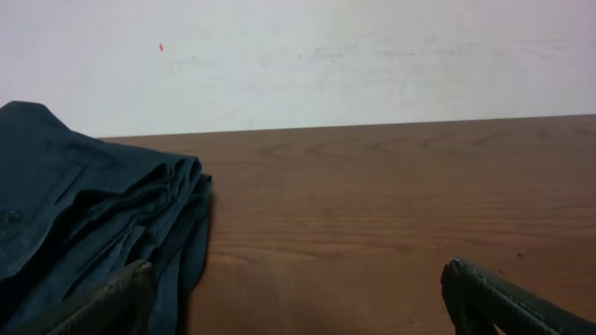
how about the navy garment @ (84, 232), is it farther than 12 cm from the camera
Yes.
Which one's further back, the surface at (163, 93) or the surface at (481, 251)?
The surface at (163, 93).
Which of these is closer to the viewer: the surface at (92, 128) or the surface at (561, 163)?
The surface at (561, 163).
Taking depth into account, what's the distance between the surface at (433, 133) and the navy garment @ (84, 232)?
56.4 cm.
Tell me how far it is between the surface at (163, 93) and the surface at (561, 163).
68.8 cm.
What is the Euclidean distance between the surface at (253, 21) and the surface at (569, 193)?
53.8 cm.
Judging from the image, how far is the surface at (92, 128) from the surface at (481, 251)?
67.1 cm.
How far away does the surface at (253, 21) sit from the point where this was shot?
51.1 cm.
